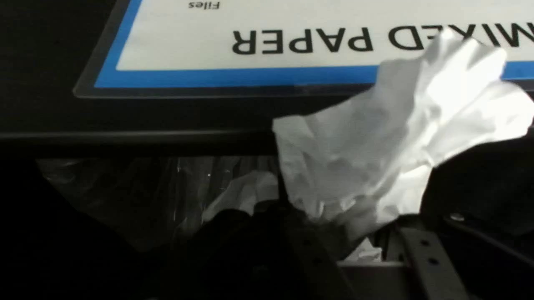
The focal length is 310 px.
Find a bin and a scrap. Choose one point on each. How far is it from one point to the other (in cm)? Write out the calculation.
Bin: pixel (146, 135), depth ≈ 13.5 cm
Scrap: pixel (396, 137), depth ≈ 9.9 cm
Offset in the image plane ≈ 9.6 cm
Depth offset = 13.5 − 9.9 = 3.6 cm
Straight-line distance = √(offset in the image plane² + depth offset²) = √(9.6² + 3.6²) = 10.3 cm
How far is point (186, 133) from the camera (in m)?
0.134
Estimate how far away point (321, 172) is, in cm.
11.2
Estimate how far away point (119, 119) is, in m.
0.138
